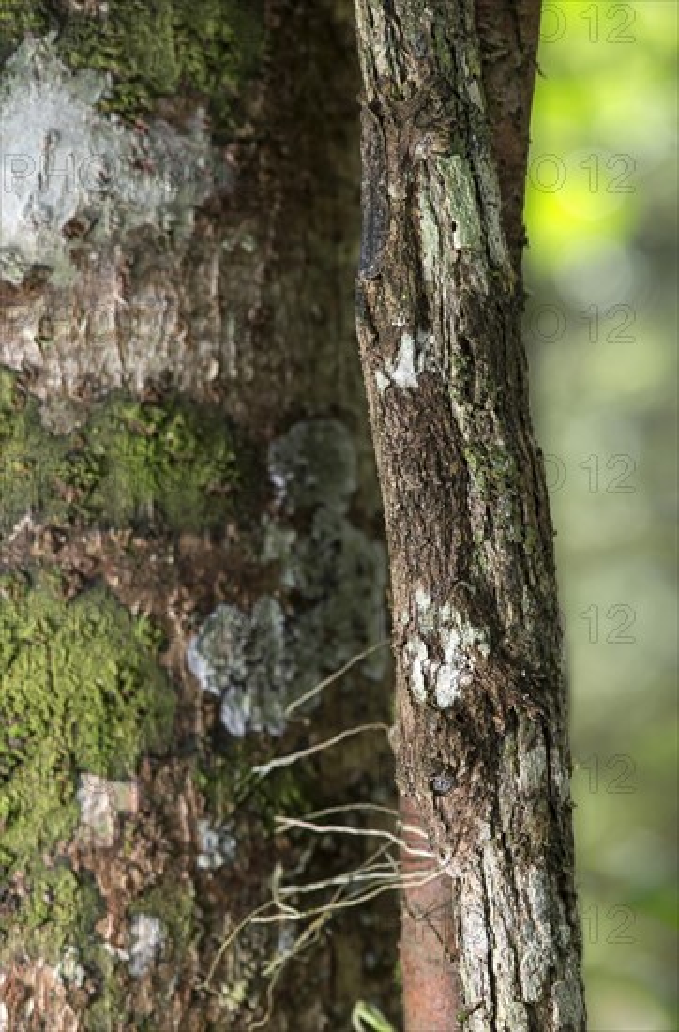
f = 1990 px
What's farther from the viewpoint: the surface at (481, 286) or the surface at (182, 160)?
the surface at (182, 160)

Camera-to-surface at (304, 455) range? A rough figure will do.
626 mm

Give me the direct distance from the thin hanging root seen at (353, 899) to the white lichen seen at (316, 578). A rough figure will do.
101 mm

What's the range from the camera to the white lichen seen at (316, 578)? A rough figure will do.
625 mm

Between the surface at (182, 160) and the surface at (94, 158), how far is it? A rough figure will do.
28 mm

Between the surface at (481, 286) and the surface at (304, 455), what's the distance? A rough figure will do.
125 mm

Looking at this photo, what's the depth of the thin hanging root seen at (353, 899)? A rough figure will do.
619 mm

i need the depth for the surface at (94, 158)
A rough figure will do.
588 mm

